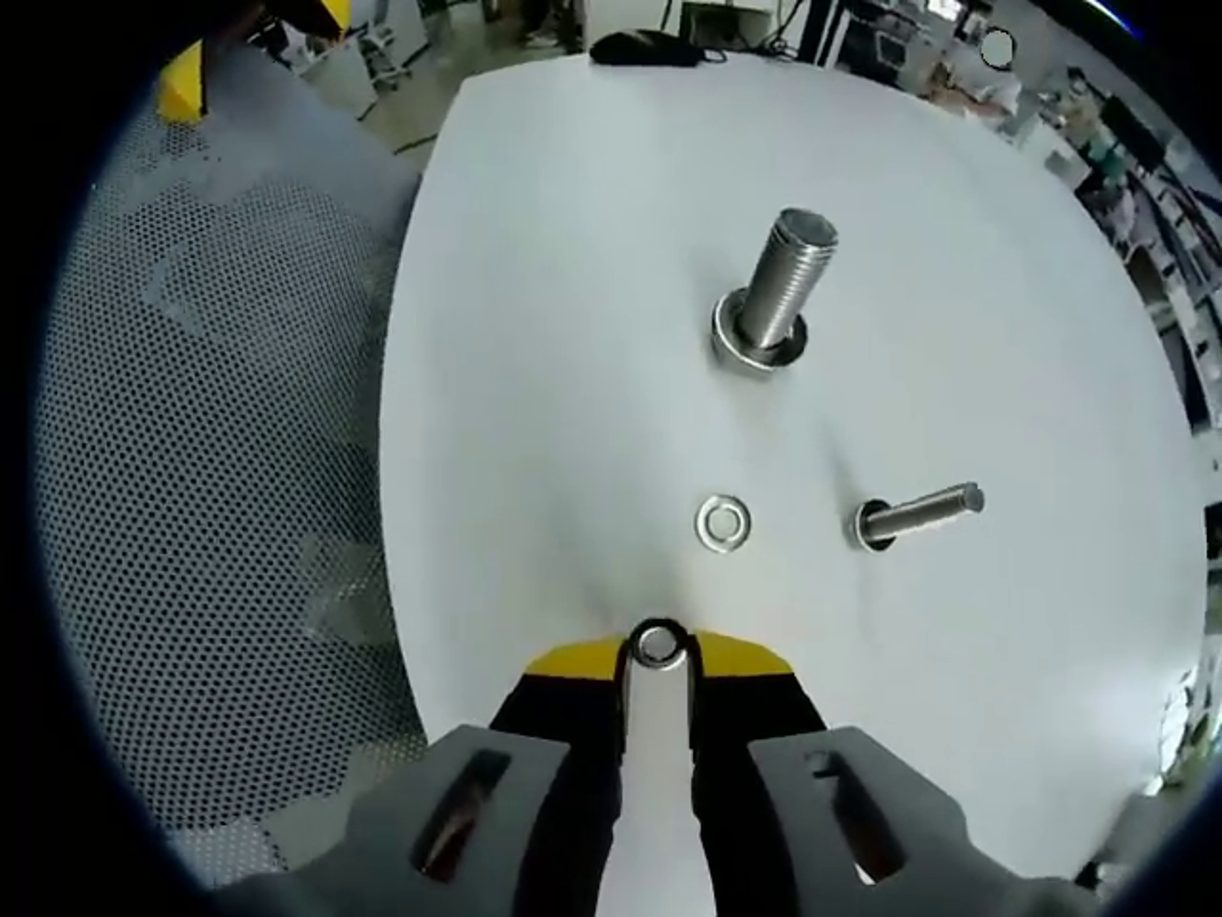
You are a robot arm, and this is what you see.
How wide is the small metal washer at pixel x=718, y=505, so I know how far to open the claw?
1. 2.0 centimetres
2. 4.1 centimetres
1
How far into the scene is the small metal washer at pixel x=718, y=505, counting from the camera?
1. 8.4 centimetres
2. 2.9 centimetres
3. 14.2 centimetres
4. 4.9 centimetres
3
